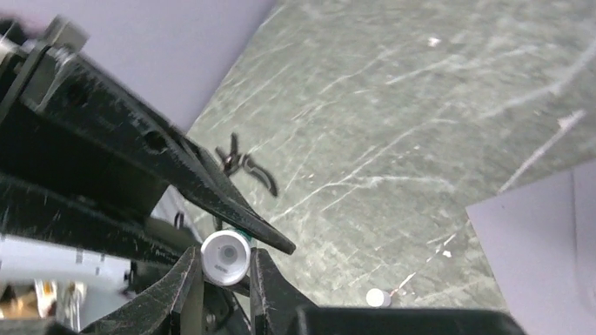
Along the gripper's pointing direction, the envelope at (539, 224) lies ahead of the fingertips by 0.13 meters.
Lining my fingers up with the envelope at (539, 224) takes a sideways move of 0.28 meters to the right.
